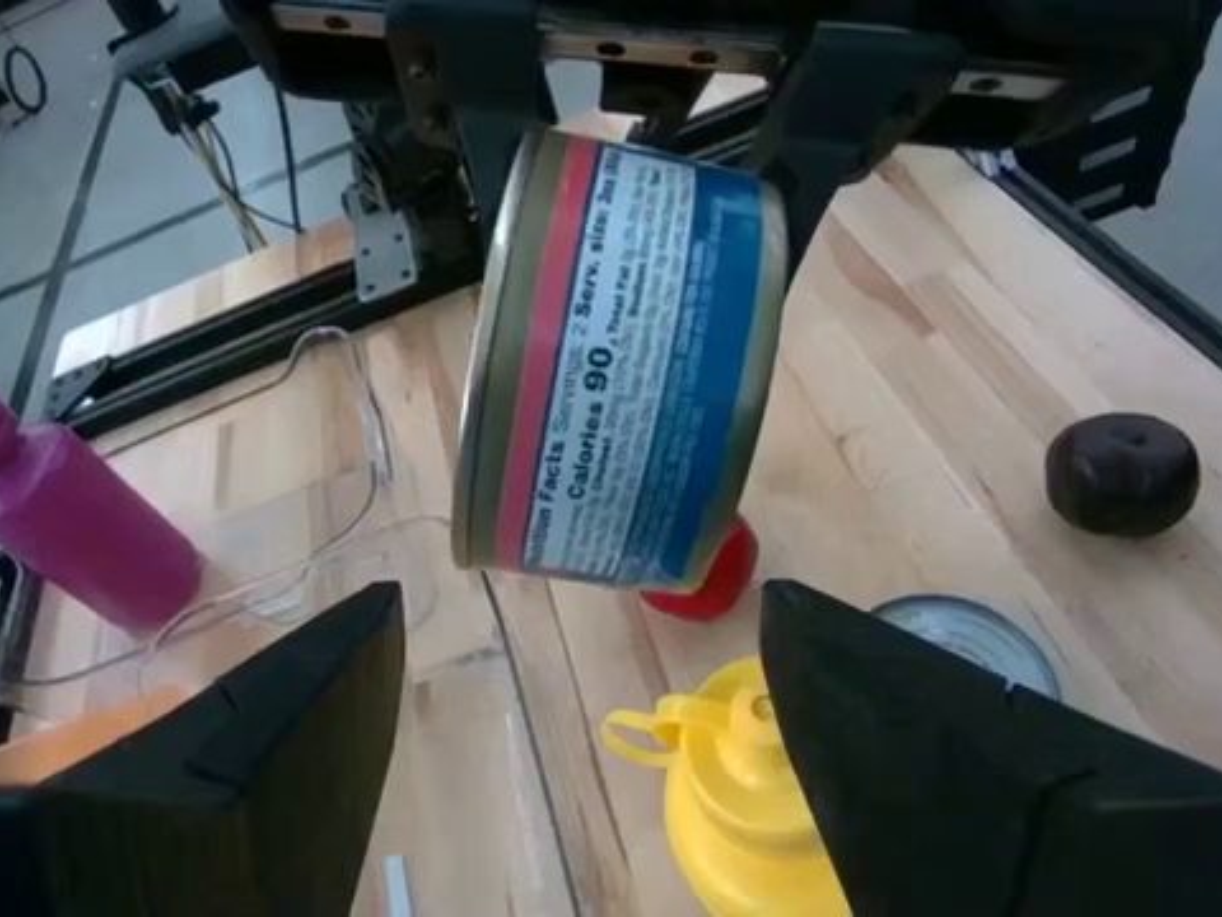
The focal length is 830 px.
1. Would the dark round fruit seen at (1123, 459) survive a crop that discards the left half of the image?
yes
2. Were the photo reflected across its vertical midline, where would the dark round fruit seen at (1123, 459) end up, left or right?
left
